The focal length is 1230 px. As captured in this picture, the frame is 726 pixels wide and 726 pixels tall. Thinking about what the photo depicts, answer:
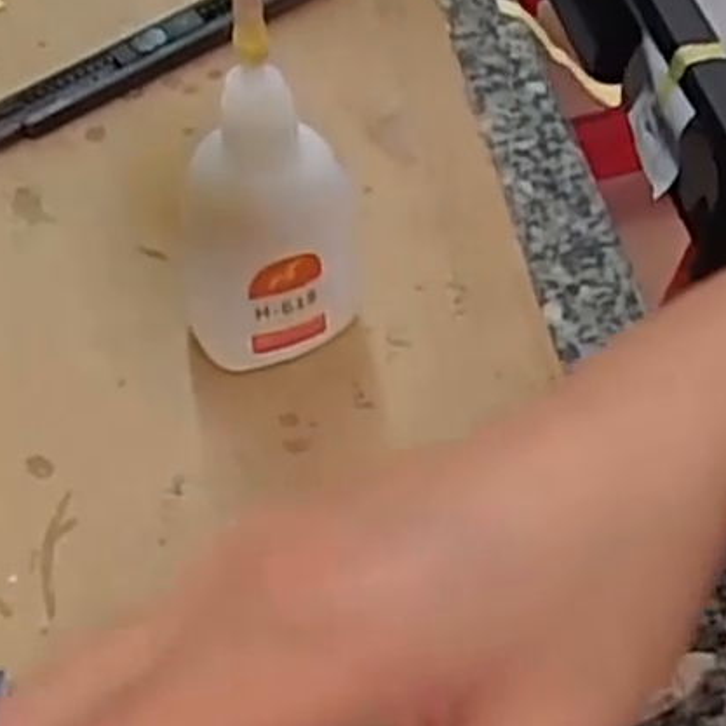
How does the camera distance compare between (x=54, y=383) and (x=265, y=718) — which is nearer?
(x=265, y=718)

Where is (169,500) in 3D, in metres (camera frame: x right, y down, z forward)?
(-0.045, 0.032, 0.288)

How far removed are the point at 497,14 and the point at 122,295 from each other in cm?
16.2

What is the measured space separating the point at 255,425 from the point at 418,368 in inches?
1.75

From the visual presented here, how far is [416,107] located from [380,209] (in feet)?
0.145

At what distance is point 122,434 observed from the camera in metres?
0.300

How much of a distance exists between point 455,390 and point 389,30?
0.140 metres

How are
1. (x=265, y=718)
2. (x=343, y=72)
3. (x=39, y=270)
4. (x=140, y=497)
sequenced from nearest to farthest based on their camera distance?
(x=265, y=718)
(x=140, y=497)
(x=39, y=270)
(x=343, y=72)

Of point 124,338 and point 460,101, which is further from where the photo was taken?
point 460,101

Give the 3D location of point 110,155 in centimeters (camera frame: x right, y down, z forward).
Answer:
(-7.3, -6.0, 35.8)

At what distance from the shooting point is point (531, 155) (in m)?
0.364

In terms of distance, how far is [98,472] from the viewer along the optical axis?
293mm

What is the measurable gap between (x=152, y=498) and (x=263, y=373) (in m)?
0.043

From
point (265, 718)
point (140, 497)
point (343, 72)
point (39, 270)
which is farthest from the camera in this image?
point (343, 72)

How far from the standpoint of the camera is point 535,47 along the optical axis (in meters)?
0.392

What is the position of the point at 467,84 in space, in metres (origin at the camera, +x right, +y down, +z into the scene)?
(0.033, -0.087, 0.381)

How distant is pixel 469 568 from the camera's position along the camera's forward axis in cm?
17.0

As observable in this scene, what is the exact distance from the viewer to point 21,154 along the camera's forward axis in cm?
35.7

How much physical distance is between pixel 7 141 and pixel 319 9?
0.108m

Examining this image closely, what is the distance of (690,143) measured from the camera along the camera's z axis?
1.911 ft

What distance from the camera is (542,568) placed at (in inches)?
6.82

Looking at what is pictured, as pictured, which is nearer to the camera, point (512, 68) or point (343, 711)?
point (343, 711)

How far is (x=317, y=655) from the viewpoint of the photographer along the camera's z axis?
0.533 feet
